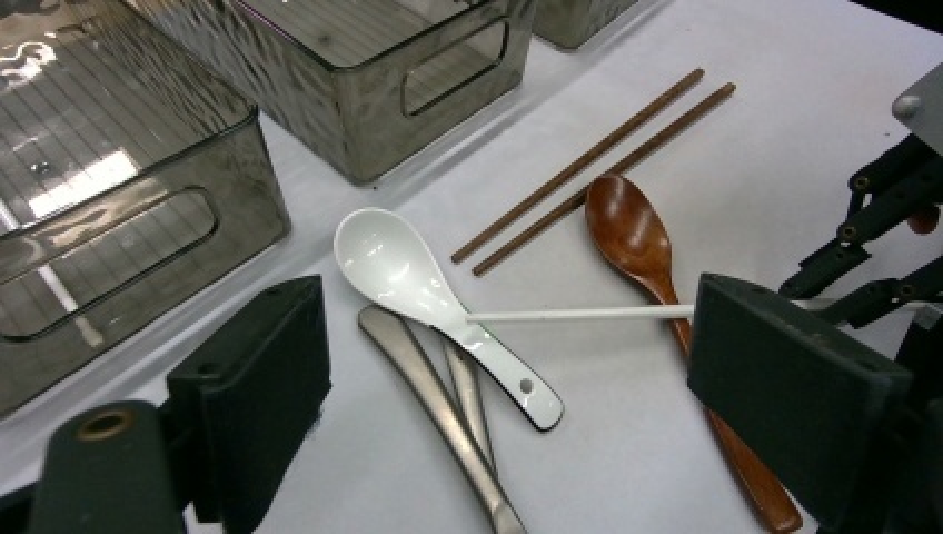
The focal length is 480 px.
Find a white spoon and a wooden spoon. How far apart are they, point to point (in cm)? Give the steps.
White spoon: pixel (388, 263), depth: about 23.5 cm
Wooden spoon: pixel (626, 228), depth: about 25.1 cm
Gap in the image plane: about 12.2 cm
Depth gap = 25.1 - 23.5 = 1.6 cm
Total distance = sqrt(gap in the image plane^2 + depth gap^2) = sqrt(12.2^2 + 1.6^2) = 12.3 cm
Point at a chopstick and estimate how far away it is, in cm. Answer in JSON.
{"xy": [692, 78], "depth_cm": 34.9}
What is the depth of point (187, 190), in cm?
18.8
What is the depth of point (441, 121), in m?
0.290
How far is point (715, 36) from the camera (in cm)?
39.3
